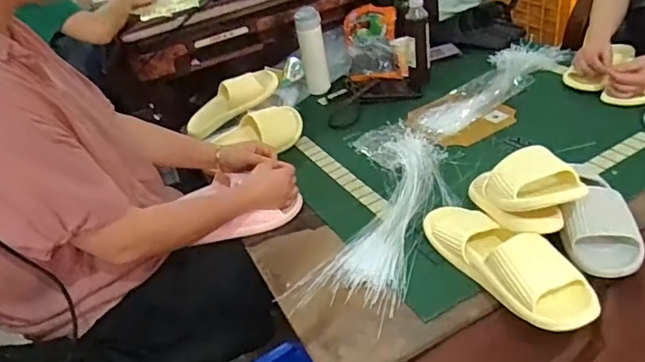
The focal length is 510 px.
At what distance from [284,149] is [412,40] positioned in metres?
0.491

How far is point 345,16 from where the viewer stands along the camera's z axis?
1512 millimetres

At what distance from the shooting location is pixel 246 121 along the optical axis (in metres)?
1.199

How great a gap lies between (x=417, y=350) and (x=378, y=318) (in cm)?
7.6

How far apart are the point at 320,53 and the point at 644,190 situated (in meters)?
0.856

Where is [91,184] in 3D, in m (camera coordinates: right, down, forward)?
(-0.315, 0.004, 0.699)

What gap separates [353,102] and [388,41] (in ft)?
0.718

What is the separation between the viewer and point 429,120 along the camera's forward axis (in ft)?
3.862

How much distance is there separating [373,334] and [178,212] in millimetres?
354

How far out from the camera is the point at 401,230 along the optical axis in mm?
883

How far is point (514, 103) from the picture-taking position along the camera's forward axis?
1.198m

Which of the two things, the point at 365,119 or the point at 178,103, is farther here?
the point at 178,103

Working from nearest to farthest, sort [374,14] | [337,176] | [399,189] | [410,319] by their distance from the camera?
[410,319], [399,189], [337,176], [374,14]

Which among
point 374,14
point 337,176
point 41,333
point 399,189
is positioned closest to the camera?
point 41,333

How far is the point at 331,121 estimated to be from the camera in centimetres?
132.3

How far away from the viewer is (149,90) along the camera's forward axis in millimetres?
1381

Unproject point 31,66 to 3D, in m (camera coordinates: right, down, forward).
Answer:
(-0.422, -0.166, 0.745)

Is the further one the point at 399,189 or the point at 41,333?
the point at 399,189

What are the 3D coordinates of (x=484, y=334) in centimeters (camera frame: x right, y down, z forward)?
(22.0, 20.8, 68.1)

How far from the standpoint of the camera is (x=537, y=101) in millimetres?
1190

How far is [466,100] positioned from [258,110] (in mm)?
512

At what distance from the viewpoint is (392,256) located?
0.828 m

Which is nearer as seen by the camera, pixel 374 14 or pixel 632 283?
pixel 632 283
